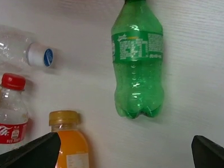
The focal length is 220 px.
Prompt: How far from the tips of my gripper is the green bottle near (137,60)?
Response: 12.0 cm

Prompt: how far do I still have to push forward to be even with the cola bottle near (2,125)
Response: 9.9 cm

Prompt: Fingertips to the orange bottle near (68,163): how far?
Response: 15.9 cm

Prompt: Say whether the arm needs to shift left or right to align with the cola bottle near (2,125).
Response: left

